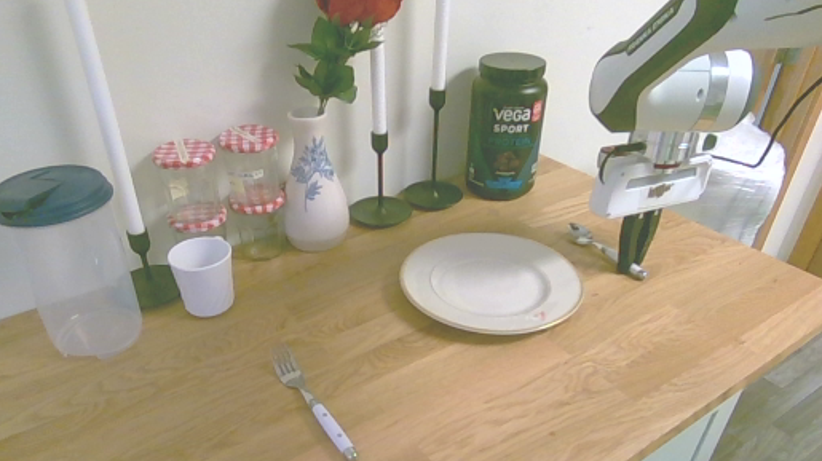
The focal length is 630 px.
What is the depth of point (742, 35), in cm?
54.4
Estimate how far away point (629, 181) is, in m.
0.834
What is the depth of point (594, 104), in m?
0.730
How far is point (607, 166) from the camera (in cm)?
81.9
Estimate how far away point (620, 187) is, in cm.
82.7
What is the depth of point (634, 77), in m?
0.657
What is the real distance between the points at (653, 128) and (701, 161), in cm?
20.3
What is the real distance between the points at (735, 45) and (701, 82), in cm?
13.2
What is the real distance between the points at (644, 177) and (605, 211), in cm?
7.2
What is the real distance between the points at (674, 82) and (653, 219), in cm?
25.4
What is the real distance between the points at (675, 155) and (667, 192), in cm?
7.4
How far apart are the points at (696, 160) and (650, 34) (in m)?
0.293
